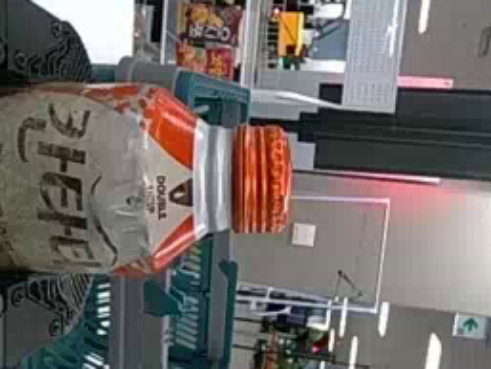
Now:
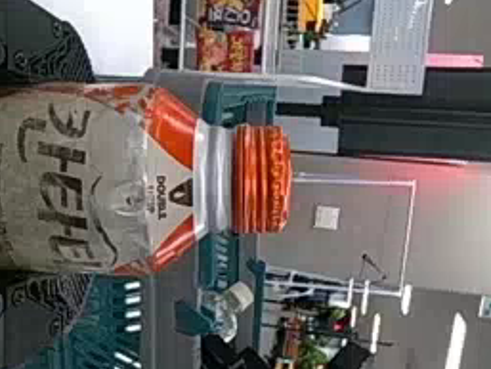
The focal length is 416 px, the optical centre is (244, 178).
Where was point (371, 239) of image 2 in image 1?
[347, 256]
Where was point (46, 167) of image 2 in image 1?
moved
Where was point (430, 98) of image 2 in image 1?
[403, 116]
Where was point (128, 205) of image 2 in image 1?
moved
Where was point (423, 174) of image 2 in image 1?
[397, 192]
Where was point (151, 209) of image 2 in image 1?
moved
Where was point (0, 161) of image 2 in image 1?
moved
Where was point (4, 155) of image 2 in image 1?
moved
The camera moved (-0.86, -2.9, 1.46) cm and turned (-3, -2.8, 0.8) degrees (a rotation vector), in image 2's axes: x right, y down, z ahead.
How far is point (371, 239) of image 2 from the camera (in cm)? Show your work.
Match in image 1: (347, 256)
Lens distortion: small
Without the rotation = (347, 256) rotated by (3, 2.8, -0.8) degrees = (369, 233)
Disparity in y = 233 - 239 = -6 px, too small to triangulate
Estimated depth ≈ 209.4 cm
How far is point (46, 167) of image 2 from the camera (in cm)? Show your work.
Match in image 1: it moved, so can't triangulate
Estimated depth ≈ 11.3 cm
